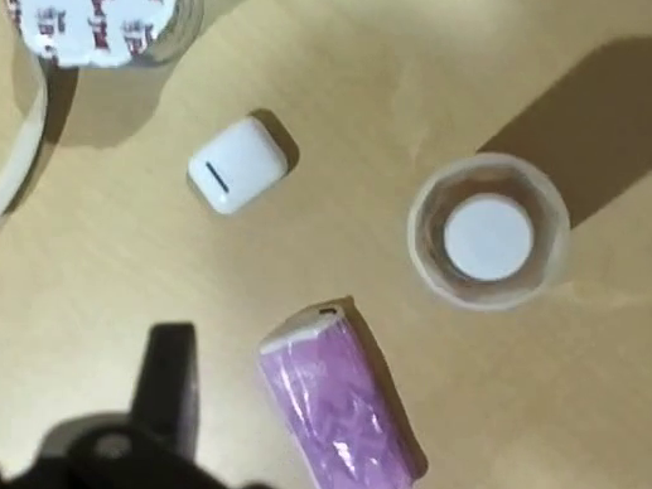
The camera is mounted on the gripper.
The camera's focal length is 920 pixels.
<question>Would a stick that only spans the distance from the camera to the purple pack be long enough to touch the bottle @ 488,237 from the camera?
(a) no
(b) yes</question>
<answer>(b)</answer>
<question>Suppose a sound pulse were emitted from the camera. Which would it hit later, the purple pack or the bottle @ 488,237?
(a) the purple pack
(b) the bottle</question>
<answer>(a)</answer>
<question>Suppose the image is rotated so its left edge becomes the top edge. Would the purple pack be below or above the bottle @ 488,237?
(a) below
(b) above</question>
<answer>(b)</answer>
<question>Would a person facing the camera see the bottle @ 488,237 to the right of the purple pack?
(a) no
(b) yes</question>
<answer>(a)</answer>
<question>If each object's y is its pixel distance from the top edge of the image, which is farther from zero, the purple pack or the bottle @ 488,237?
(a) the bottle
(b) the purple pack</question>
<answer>(b)</answer>
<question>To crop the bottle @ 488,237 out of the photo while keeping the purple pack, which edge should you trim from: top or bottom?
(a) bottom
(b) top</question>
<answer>(b)</answer>
